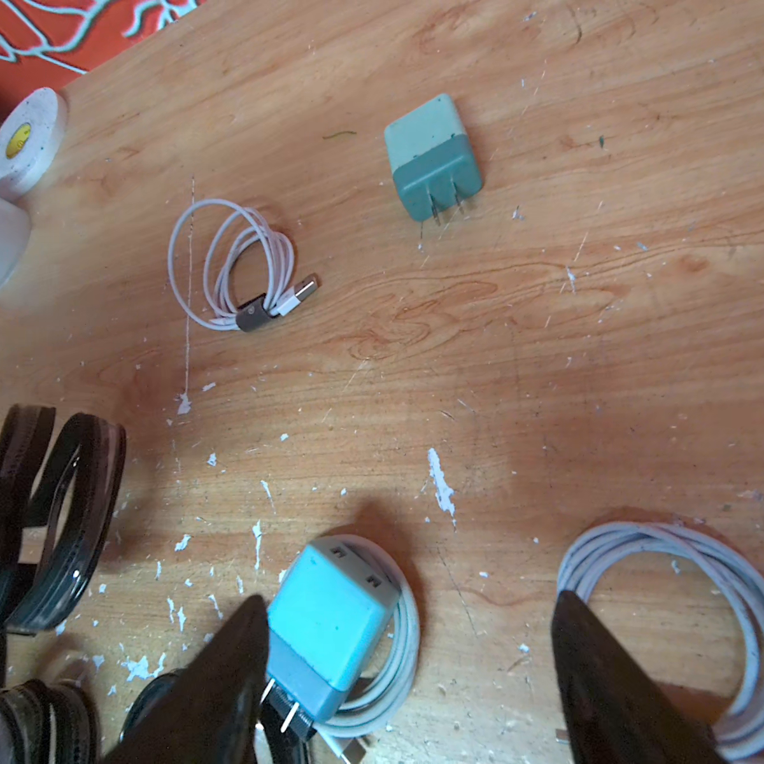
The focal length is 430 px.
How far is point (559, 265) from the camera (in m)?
0.198
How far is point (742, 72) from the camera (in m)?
0.188
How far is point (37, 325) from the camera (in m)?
0.362
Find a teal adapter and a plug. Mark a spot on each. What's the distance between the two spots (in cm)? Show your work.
Teal adapter: pixel (436, 176), depth ≈ 21.0 cm
Plug: pixel (330, 611), depth ≈ 16.1 cm
Difference in the image plane ≈ 17.9 cm
Depth difference = 21.0 - 16.1 = 4.9 cm
Total distance = sqrt(difference in the image plane^2 + depth difference^2) = sqrt(17.9^2 + 4.9^2) = 18.6 cm
